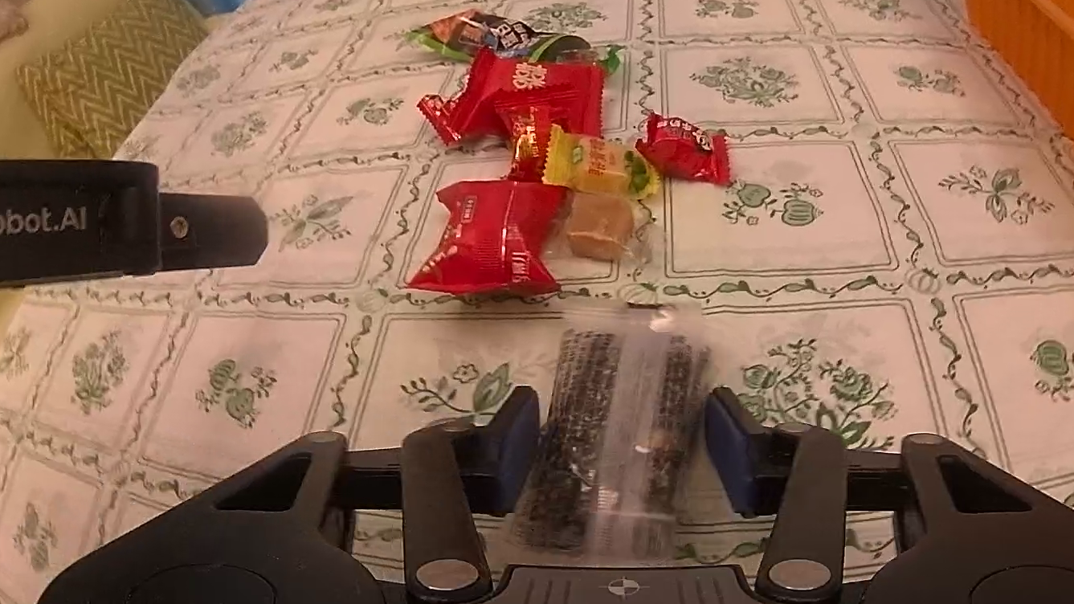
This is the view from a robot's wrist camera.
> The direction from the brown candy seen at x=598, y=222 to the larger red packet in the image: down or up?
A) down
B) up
B
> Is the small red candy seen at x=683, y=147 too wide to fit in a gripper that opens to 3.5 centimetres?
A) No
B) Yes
A
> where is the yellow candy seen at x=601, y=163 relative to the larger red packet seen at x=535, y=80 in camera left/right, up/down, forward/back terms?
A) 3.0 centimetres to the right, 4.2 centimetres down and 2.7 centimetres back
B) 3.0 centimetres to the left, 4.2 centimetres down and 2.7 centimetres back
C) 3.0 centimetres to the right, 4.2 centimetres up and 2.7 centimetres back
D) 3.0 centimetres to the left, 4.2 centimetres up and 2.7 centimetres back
A
